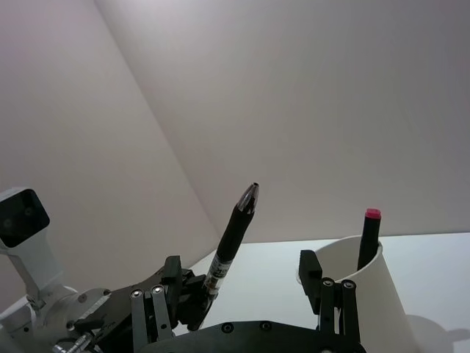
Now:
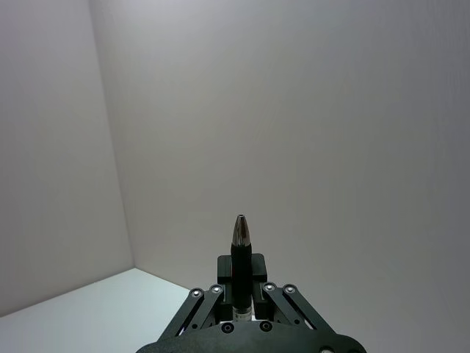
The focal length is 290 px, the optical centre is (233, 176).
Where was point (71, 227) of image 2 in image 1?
[163, 223]
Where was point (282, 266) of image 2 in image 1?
[346, 184]
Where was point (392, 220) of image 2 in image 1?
[425, 101]
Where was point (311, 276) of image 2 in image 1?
[373, 181]
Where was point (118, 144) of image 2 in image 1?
[175, 144]
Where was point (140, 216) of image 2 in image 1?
[214, 197]
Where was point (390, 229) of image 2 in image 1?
[426, 110]
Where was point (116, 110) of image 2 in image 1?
[164, 116]
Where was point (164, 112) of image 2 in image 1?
[204, 99]
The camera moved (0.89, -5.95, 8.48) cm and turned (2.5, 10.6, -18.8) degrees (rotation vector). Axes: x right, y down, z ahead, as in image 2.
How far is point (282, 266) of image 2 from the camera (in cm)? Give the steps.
In image 1: (346, 184)
Lens distortion: small
Corrected for the turn = (346, 184) rotated by (-2.5, -10.6, 18.8) degrees = (279, 222)
Disparity in y = 222 - 266 = -44 px
Pixels from centre = 222 - 176 = 46 px
Depth = (focal length * move down - pixels from centre * move ahead) / disparity = (290 * (-5.95) - 46 * 8.48) / (-44) = (-1725.5 - 390.08) / (-44) = -2115.58 / (-44) = 48.1 cm
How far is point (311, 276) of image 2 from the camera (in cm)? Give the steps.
In image 1: (373, 181)
Lens distortion: small
Corrected for the turn = (373, 181) rotated by (-2.5, -10.6, 18.8) degrees = (303, 227)
Disparity in y = 227 - 276 = -49 px
Pixels from centre = 227 - 176 = 51 px
Depth = (focal length * move down - pixels from centre * move ahead) / disparity = (290 * (-5.95) - 51 * 8.48) / (-49) = (-1725.5 - 432.48) / (-49) = -2157.98 / (-49) = 44.0 cm
